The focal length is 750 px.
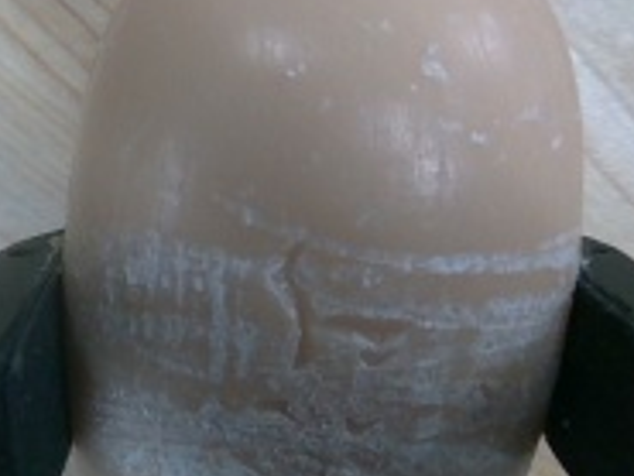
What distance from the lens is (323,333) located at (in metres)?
0.069

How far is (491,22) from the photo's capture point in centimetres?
6.9

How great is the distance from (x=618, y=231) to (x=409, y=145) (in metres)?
0.072

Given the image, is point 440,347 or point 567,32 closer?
point 440,347

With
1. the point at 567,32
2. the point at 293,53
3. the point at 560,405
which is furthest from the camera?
the point at 567,32

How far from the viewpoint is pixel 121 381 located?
0.074 metres

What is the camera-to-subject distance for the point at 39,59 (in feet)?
0.350

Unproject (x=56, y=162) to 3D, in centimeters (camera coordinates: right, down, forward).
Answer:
(-4.0, -1.2, 11.1)

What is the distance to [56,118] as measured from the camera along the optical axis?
0.359ft

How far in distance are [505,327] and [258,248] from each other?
2.6cm

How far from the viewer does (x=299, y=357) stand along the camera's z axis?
69 mm

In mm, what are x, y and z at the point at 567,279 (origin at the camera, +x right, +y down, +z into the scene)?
(26, 4, 80)

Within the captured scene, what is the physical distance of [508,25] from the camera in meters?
0.070

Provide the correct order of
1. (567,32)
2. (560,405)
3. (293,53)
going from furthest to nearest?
(567,32) → (560,405) → (293,53)

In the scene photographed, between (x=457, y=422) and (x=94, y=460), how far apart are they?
40 millimetres

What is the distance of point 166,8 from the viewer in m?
0.067

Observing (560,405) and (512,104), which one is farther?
(560,405)

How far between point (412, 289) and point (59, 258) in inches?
1.67

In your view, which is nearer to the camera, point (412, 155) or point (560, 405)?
point (412, 155)

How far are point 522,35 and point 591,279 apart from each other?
0.099 feet

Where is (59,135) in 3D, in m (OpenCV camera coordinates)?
(-0.039, -0.016, 0.110)

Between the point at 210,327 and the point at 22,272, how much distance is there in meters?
0.026

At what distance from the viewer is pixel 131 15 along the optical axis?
0.070 metres
